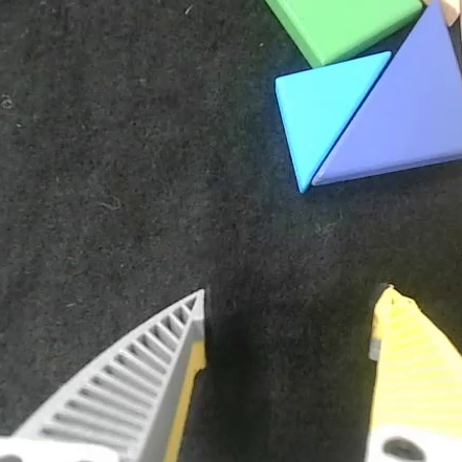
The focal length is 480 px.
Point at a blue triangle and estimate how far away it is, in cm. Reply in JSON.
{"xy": [325, 109], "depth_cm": 13.3}
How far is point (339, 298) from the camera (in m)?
0.138
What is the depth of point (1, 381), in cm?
14.0
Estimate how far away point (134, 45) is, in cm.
14.9
